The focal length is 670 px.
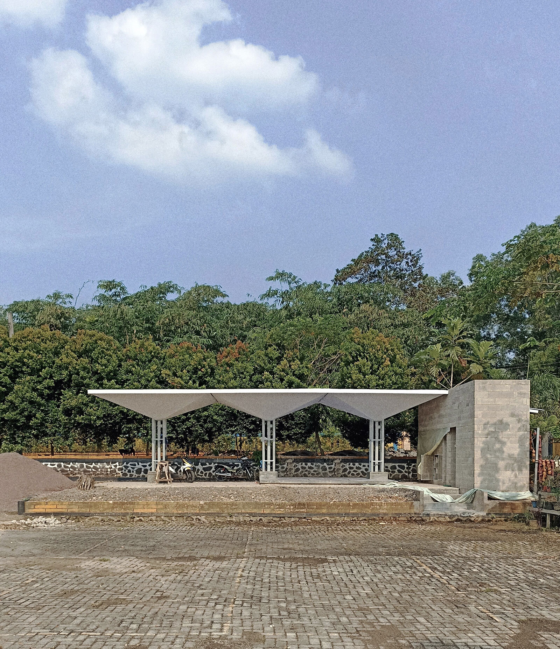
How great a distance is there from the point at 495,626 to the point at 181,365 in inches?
679

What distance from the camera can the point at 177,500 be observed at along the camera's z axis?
13930mm

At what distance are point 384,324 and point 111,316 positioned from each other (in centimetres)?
1198

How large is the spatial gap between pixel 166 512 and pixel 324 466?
8.55 meters

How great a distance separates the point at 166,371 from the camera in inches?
866

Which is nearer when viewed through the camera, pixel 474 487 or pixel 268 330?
pixel 474 487

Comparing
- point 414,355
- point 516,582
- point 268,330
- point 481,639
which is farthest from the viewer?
point 268,330

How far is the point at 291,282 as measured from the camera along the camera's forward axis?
103 ft

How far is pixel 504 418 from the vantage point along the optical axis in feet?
49.1

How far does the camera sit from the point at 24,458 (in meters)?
17.4

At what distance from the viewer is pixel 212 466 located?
1997 centimetres

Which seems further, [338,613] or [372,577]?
[372,577]

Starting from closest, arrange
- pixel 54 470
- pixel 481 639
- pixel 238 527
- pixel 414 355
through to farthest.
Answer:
1. pixel 481 639
2. pixel 238 527
3. pixel 54 470
4. pixel 414 355

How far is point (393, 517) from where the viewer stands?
13.6m

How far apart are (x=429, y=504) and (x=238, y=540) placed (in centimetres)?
506

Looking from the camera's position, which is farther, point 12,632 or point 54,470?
point 54,470

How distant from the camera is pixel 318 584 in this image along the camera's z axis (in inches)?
295

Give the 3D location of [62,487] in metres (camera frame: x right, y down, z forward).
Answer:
(-5.50, 4.14, 16.89)

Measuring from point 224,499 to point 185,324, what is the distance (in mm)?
15862

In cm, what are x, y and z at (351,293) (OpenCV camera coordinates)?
(324, -140, 3006)

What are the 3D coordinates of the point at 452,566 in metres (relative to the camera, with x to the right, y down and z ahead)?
(2.22, 3.12, 8.59)

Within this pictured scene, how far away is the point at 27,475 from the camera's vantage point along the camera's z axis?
54.3 feet

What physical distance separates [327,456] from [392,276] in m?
15.8
